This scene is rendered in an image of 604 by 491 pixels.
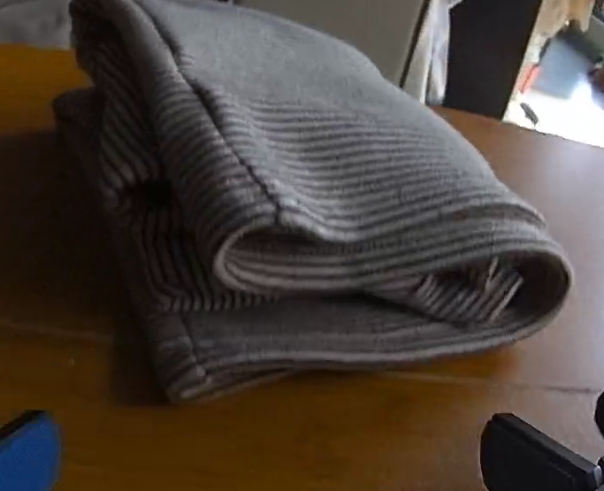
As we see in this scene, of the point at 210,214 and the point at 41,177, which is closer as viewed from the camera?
the point at 210,214

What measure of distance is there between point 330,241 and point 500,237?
6.7 centimetres

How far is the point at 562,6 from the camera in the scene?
1.610 metres

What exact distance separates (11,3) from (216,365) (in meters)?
0.765

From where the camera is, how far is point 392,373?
0.770 feet

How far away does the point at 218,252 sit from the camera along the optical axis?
18.0cm

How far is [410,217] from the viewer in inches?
8.64

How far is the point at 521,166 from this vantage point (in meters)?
0.418

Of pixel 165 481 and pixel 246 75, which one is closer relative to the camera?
pixel 165 481

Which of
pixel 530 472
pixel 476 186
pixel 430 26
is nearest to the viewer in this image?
pixel 530 472

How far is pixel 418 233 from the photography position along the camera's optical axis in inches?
8.78

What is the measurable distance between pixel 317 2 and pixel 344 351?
2.131ft

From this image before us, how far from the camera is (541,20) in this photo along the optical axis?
5.391ft

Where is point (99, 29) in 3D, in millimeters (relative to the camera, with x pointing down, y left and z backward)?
(-90, 83, -258)

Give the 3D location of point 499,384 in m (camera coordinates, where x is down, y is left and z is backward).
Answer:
(0.052, -0.075, -0.241)

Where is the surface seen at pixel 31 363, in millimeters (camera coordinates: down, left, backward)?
(38, 88, -201)

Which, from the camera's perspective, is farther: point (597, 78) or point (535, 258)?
point (597, 78)

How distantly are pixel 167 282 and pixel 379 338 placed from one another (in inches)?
3.03

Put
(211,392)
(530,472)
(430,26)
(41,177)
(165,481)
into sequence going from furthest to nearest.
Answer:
(430,26)
(41,177)
(211,392)
(165,481)
(530,472)

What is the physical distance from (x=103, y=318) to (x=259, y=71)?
10.9 cm

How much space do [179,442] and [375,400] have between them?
0.229 feet

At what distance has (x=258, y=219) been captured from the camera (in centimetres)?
17.7

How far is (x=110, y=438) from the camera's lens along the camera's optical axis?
186 mm
